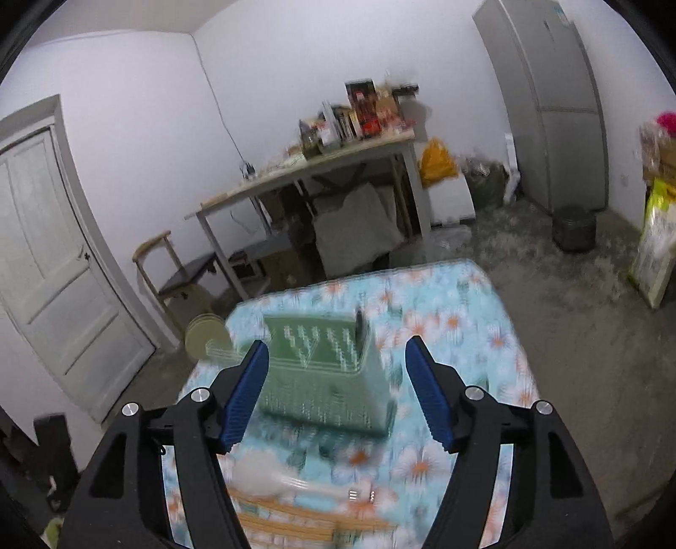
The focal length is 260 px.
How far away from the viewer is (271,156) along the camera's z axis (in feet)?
5.750

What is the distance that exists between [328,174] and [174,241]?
128.2 centimetres

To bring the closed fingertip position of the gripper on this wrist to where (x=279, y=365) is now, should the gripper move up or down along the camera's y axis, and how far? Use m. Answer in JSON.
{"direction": "down", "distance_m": 0.040}

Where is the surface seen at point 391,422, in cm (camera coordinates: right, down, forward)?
(6.6, 16.7, 26.6)

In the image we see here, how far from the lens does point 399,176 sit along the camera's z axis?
1.610m

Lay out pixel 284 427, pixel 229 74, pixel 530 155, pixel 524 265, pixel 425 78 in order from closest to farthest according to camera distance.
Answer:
pixel 284 427, pixel 524 265, pixel 530 155, pixel 425 78, pixel 229 74

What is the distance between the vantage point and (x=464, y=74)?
138.7cm

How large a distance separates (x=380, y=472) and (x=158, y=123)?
94.80 inches

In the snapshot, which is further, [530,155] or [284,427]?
[530,155]

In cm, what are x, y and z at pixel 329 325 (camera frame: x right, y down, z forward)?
(-0.6, 4.7, 26.0)

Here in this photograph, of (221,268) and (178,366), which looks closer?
(178,366)

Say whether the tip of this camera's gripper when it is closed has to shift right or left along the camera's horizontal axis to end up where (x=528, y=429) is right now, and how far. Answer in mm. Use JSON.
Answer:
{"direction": "right", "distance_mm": 61}

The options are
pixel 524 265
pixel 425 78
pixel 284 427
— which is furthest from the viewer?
pixel 425 78

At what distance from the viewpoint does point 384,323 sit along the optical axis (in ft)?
1.277

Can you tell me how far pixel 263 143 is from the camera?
2.200 meters

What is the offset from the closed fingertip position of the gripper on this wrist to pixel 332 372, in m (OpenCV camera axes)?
(-0.003, 0.037, 0.068)

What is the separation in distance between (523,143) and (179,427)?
2233 millimetres

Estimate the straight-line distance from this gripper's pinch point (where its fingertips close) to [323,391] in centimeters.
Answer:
11.6

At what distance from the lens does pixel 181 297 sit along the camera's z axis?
1621 mm

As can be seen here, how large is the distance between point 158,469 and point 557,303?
1.258 m

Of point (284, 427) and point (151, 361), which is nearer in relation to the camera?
point (284, 427)

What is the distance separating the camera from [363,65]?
1.584m

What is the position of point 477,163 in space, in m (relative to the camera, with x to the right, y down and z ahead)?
(1.077, -0.874, 1.612)

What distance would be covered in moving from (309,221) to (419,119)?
1252mm

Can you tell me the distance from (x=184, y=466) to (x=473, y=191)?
1.990 m

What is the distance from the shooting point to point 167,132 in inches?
60.86

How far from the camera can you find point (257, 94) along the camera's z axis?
1.921 m
